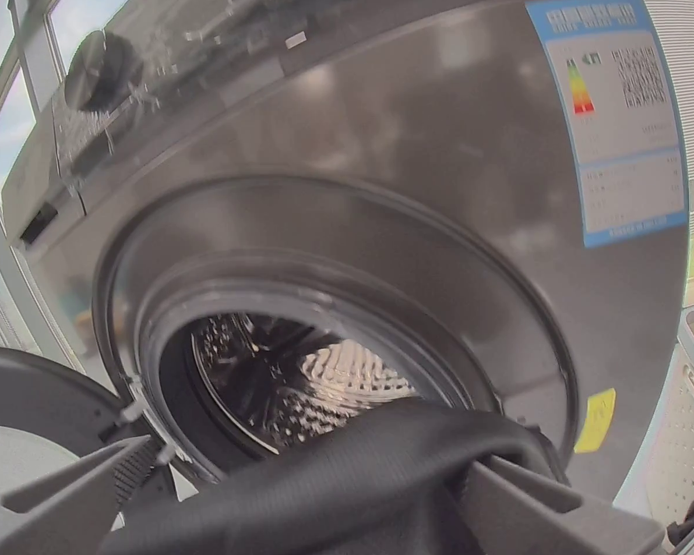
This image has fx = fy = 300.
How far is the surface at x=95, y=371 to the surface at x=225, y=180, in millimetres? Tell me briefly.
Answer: ~321 millimetres
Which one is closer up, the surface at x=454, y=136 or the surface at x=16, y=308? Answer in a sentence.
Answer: Pretty sure it's the surface at x=454, y=136.
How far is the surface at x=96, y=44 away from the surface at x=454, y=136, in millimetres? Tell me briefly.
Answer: approx 214 millimetres
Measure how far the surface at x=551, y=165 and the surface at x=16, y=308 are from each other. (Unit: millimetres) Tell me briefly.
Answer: Around 2914 millimetres.
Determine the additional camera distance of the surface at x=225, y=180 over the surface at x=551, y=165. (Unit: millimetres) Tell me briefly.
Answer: About 35 millimetres.
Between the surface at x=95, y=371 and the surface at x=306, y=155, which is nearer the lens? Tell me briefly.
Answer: The surface at x=306, y=155.
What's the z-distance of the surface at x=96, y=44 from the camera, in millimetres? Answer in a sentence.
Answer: That's 117 millimetres.
